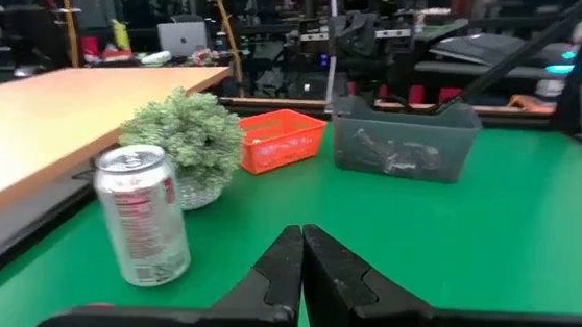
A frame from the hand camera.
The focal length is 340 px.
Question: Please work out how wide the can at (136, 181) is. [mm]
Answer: 64 millimetres

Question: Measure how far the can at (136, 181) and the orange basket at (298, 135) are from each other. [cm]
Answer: 32 centimetres

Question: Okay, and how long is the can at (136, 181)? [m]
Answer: 0.13 metres

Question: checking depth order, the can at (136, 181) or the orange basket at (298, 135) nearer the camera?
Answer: The can

